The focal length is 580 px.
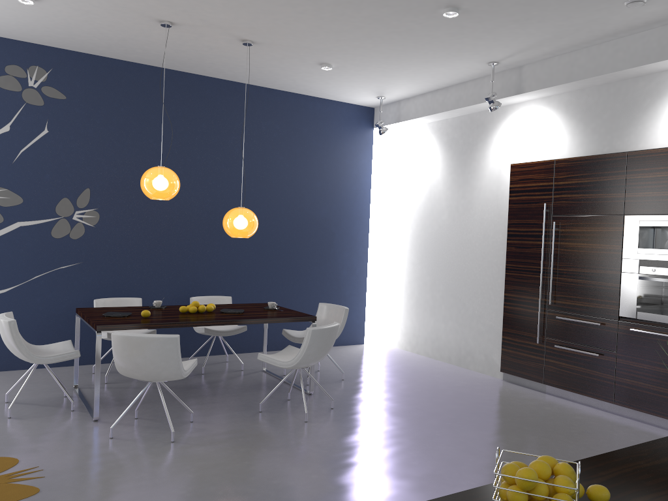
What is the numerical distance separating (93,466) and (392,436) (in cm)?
222

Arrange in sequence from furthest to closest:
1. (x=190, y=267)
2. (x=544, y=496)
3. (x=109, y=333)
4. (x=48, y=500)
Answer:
(x=190, y=267) > (x=109, y=333) > (x=48, y=500) > (x=544, y=496)

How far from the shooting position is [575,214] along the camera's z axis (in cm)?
590

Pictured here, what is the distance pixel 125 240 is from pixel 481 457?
4609 millimetres

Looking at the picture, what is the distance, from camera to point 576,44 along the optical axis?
5.48 m

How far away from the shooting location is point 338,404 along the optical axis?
5.47 m

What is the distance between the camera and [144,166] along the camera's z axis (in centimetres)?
682

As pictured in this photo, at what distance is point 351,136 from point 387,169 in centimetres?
80

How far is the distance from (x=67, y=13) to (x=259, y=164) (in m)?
2.94

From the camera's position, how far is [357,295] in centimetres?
850

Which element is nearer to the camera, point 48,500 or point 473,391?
point 48,500

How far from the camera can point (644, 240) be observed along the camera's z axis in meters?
5.40

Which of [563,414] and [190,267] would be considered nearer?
[563,414]

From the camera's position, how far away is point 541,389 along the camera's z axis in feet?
20.5

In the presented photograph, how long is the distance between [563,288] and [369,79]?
10.8 ft

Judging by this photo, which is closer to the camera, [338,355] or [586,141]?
[586,141]

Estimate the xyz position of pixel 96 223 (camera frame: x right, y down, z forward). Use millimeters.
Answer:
(-2699, -307, 6565)

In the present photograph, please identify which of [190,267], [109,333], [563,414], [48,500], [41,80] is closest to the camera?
[48,500]

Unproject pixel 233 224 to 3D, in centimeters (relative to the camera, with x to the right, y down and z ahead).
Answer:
(-99, -26, 569)

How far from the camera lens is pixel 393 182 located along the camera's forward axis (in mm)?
8599

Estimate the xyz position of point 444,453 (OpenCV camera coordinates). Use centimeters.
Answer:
(82, 151, 431)

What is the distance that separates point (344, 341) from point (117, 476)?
498 cm

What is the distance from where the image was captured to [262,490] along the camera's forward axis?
3.56m
